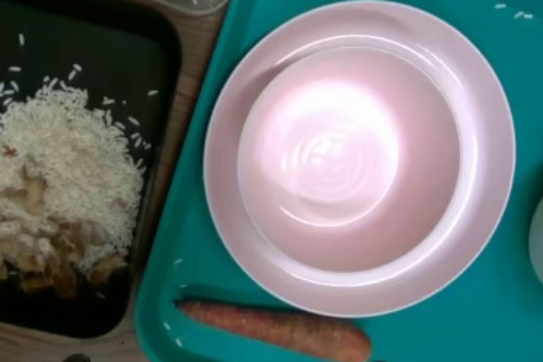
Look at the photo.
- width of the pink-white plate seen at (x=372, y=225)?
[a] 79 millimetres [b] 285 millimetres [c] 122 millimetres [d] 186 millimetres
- [d]
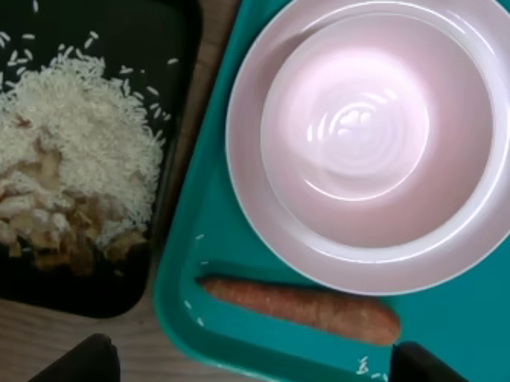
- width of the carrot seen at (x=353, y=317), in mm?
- 22 millimetres
